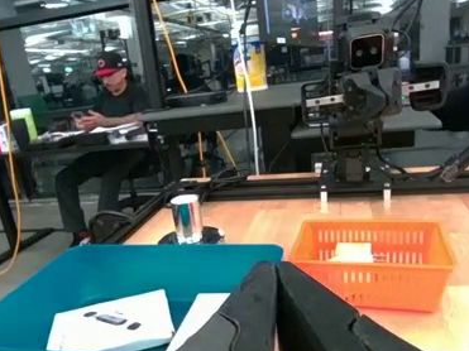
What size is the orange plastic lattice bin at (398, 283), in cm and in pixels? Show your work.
True size ≈ 15.0 cm
Edges: (290, 256), (452, 268)
Apparent size = √((452 - 290)² + (268 - 256)²) = 162 px
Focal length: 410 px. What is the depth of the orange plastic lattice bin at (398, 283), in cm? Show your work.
Distance from the camera = focal length · true size / apparent size = 410 · 15.0 / 162 = 38.0 cm
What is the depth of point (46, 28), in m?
3.284
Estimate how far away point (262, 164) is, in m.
1.099
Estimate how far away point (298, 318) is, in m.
0.076
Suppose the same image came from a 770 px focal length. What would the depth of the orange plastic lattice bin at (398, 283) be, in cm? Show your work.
Distance from the camera = focal length · true size / apparent size = 770 · 15.0 / 162 = 71.3 cm
